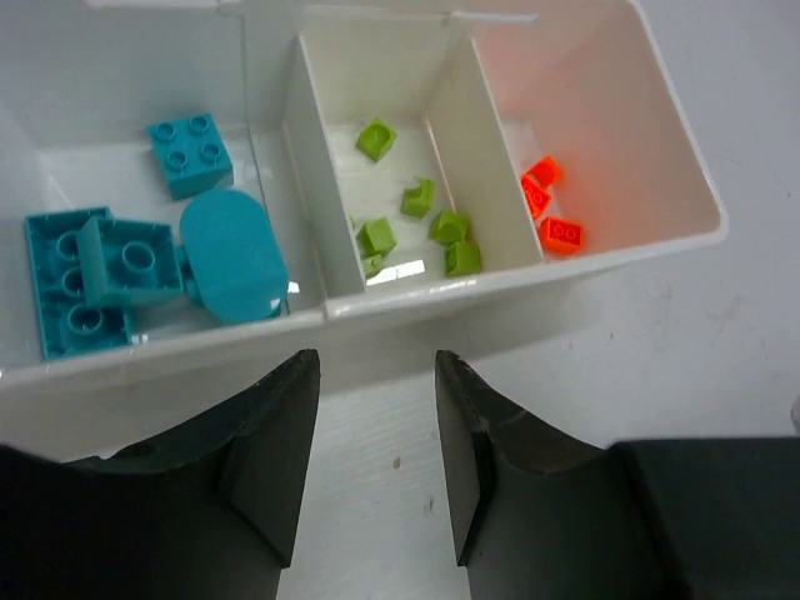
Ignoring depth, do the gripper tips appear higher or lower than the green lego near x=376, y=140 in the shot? Lower
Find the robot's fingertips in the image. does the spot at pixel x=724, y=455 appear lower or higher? Lower
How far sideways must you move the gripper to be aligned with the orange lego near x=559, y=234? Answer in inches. right 4
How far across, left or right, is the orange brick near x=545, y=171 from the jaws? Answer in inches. right 4
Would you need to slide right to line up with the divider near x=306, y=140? No
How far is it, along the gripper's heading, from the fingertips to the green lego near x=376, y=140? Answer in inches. 7
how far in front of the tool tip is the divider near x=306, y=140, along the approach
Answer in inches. 5
